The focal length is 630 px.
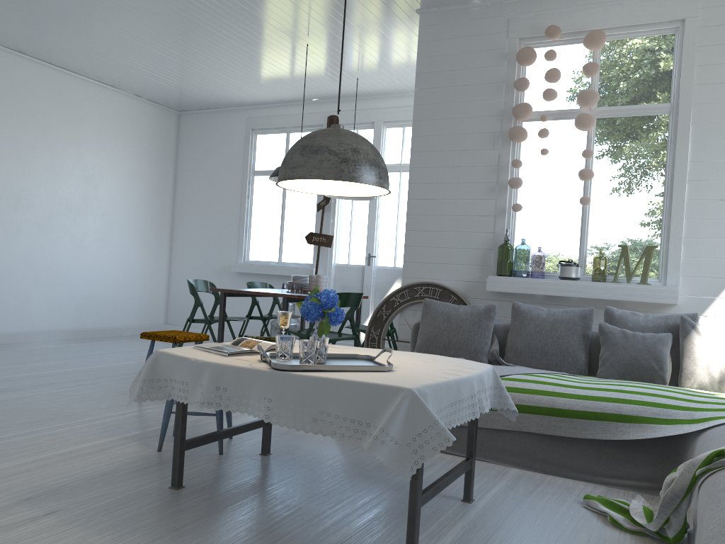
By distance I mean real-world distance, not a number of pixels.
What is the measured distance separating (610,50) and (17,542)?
17.3ft

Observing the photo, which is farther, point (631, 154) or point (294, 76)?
point (294, 76)

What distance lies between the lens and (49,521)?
270cm

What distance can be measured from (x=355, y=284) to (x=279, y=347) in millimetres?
5934

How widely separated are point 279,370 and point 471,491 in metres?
1.29

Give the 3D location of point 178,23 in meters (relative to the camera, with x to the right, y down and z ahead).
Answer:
(-1.93, -2.73, 6.61)

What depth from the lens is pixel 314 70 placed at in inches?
309

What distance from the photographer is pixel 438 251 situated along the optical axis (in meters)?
5.78

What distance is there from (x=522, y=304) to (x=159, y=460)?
2942mm

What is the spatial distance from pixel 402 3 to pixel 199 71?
3481 mm

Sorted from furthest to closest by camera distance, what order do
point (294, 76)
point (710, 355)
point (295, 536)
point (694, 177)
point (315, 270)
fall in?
1. point (315, 270)
2. point (294, 76)
3. point (694, 177)
4. point (710, 355)
5. point (295, 536)

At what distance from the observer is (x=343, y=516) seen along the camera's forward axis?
2.98m

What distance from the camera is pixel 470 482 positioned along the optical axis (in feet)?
10.8

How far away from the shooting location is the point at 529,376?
426cm

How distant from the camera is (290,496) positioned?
10.5 feet

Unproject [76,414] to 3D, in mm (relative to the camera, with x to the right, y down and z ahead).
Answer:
(-2099, 957, 4602)

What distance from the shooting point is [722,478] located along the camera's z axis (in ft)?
8.04

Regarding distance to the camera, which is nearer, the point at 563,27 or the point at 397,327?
the point at 563,27

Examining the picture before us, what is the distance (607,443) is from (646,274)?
171cm

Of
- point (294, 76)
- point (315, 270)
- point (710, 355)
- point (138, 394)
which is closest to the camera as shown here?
point (138, 394)

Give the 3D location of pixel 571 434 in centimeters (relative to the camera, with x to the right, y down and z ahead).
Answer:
(126, 92, 381)

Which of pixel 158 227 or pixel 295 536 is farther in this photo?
pixel 158 227

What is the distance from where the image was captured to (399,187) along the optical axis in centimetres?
860
